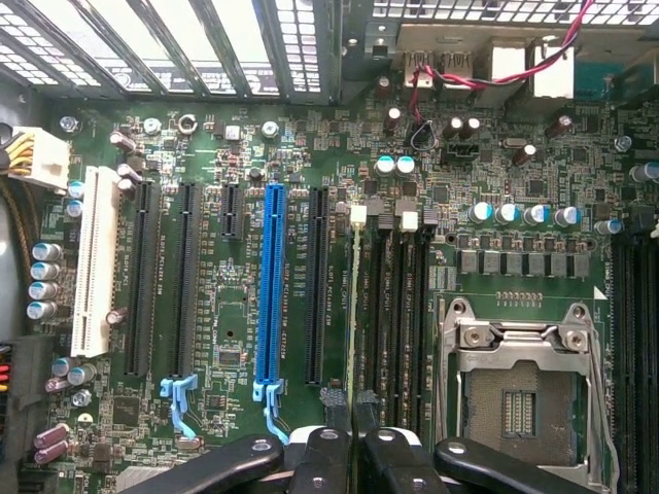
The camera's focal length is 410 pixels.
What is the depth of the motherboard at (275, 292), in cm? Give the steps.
Actual size ~ 26.7 cm
Opposite edges: (54, 296), (614, 287)
Size in the image = sqrt((614 - 54)**2 + (296 - 287)**2) = 560 px
Distance from the camera = focal length * actual size / size in the image = 410 * 26.7 / 560 = 19.5 cm
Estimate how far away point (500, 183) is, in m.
0.194
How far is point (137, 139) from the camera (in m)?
0.199
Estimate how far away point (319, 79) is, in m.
0.175
